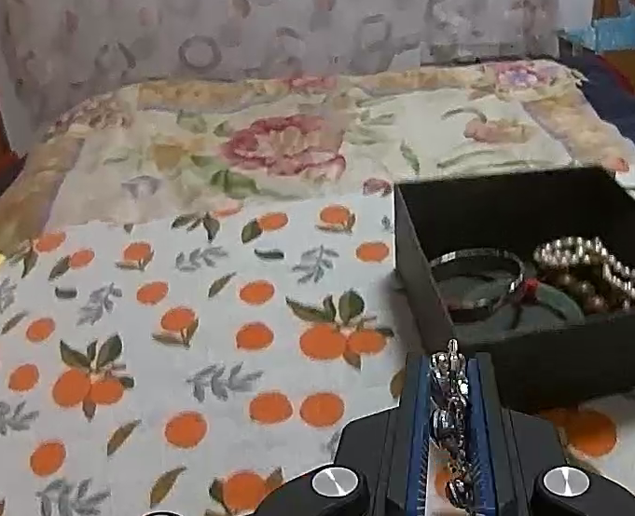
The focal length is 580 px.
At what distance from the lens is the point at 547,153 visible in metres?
1.037

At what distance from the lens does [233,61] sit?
81.31 inches

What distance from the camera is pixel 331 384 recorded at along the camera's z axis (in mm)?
275

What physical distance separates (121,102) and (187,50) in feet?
2.665

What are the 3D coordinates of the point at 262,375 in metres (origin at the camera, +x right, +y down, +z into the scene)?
(-0.029, 0.059, 0.284)

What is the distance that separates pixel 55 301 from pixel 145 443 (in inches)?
5.51

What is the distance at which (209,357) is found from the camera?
29.7 centimetres

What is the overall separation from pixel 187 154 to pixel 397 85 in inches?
21.93

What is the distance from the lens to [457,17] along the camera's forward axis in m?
2.028

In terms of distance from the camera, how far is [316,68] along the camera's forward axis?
2116 mm

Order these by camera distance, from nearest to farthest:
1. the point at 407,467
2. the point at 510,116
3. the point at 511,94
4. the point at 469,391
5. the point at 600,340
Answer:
the point at 407,467
the point at 469,391
the point at 600,340
the point at 510,116
the point at 511,94

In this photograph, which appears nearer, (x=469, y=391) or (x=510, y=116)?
(x=469, y=391)

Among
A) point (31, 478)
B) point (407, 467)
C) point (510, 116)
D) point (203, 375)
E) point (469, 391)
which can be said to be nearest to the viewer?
point (407, 467)

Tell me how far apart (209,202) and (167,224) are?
23.22 inches

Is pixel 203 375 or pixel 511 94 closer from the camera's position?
pixel 203 375

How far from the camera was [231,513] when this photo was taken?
221mm

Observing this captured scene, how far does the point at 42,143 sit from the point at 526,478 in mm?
1331

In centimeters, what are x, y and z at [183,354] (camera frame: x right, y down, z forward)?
(-7.3, 5.1, 30.0)

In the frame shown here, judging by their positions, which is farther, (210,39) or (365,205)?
(210,39)

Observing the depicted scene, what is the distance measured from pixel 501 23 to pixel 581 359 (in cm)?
214.1

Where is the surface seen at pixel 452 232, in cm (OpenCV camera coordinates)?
(7.8, -1.5, 32.5)

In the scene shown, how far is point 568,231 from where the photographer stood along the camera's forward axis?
330 mm

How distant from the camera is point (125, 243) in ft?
1.283
